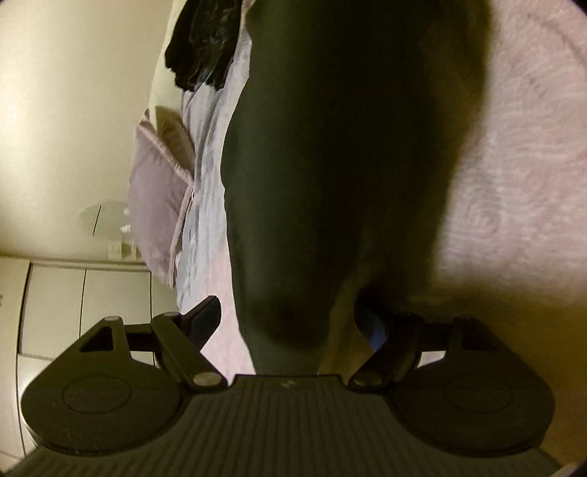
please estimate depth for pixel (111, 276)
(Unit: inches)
78.9 inches, roughly.
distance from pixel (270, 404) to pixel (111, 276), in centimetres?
Somewhere around 250.2 centimetres.
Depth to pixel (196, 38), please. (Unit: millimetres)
Pixel (196, 38) sits about 479 millimetres away.
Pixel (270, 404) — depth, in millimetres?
Pixel (270, 404) sits about 54 millimetres away.
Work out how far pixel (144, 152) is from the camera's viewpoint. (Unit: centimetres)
Looks like 99.1 centimetres.
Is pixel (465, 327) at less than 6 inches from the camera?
Yes
